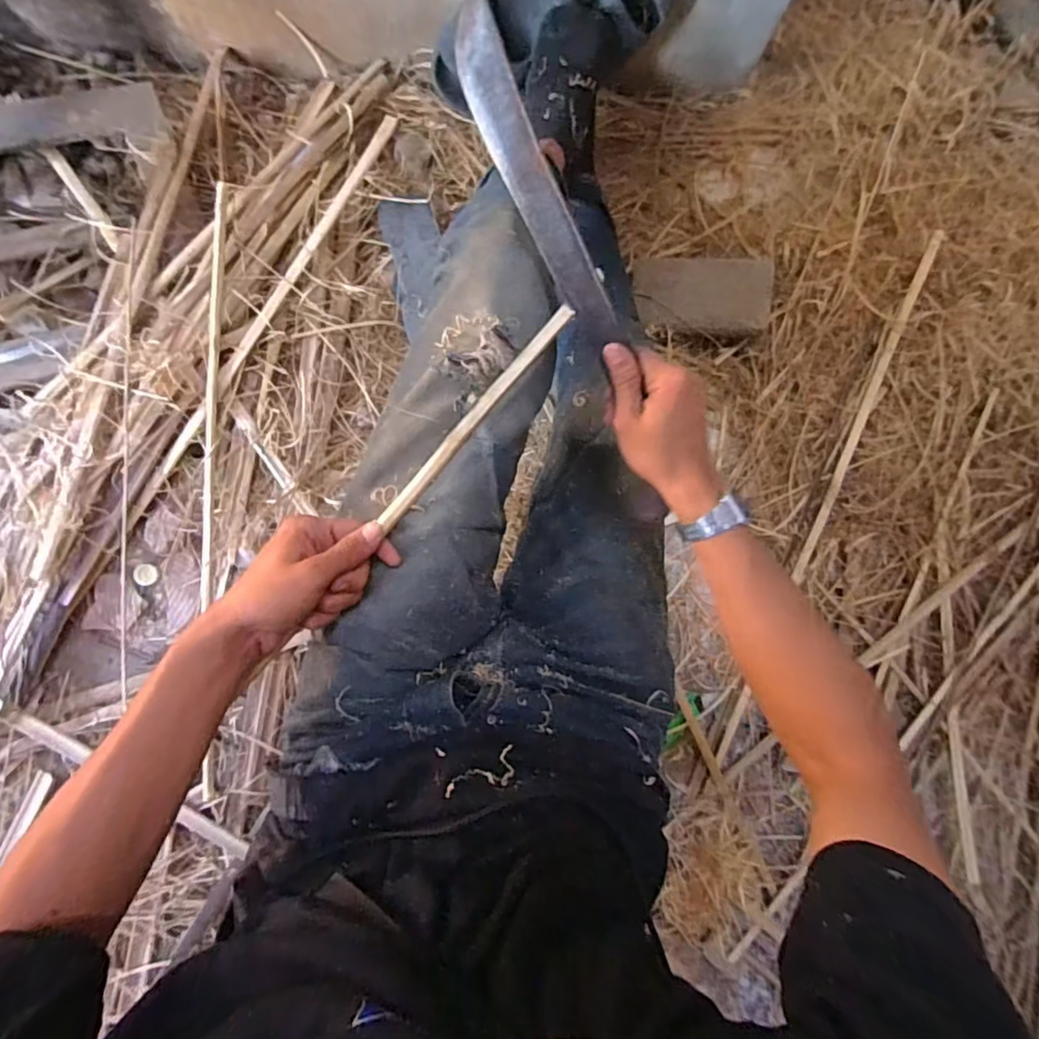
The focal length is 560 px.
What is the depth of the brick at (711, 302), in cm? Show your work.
Edges: (633, 293), (773, 294)
True size ≈ 21.1 cm
Size in pixels = sqrt((773 - 633)^2 + (294 - 293)^2) = 140 px
Distance = focal length * true size / size in pixels = 560 * 21.1 / 140 = 84.4 cm
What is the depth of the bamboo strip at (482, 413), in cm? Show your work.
Edges: (570, 307), (380, 528)
True size ≈ 23.6 cm
Size in pixels = sqrt((570 - 380)^2 + (528 - 307)^2) = 291 px
Distance = focal length * true size / size in pixels = 560 * 23.6 / 291 = 45.4 cm
